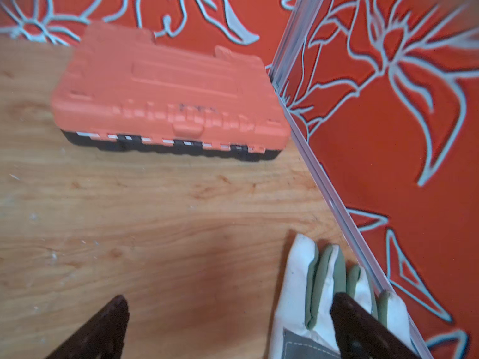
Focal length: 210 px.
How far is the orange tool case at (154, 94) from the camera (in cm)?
24.0
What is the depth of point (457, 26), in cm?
22.0
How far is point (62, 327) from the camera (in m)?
0.15
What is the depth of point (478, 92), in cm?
20.9
